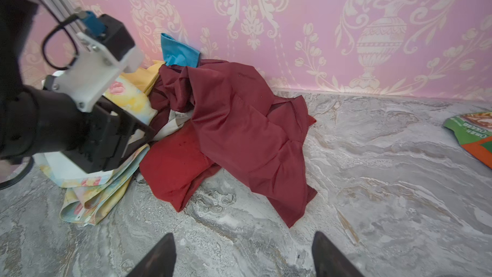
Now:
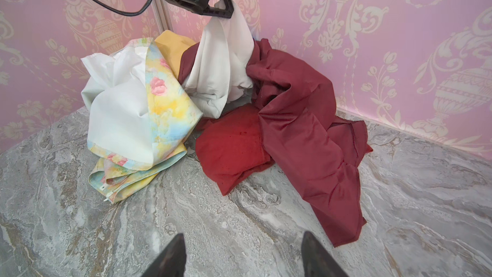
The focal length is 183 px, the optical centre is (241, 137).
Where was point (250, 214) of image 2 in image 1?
[207, 222]
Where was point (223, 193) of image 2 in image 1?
[178, 210]
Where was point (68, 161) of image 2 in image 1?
[9, 230]
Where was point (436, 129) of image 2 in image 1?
[370, 83]
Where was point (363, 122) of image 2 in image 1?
[301, 96]
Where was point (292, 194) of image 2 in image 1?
[245, 188]
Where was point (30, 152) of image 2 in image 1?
out of view
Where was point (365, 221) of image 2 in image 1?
[316, 192]
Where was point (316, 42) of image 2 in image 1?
[240, 32]
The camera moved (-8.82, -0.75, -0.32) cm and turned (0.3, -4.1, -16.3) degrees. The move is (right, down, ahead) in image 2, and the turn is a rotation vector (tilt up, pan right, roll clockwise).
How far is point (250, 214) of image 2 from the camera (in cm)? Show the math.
Same point in image 1: (207, 222)
Lens distortion: small, but non-square pixels can throw off triangulation
Depth by eye ≈ 32.5 cm
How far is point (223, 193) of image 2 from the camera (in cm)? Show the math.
Same point in image 1: (178, 210)
Lens distortion: small
Corrected for the turn = (178, 210) rotated by (-0.3, 4.1, 16.3) degrees = (175, 191)
Parallax in x = 175 − 223 = -48 px
Pixels from centre = 175 − 241 = -66 px
Depth = (focal length × move right − pixels from centre × move ahead) ÷ parallax = (183 × (-8.82) − (-66) × (-0.32)) ÷ (-48) = (-1614.06 − 21.12) ÷ (-48) = -1635.18 ÷ (-48) = 34.1 cm
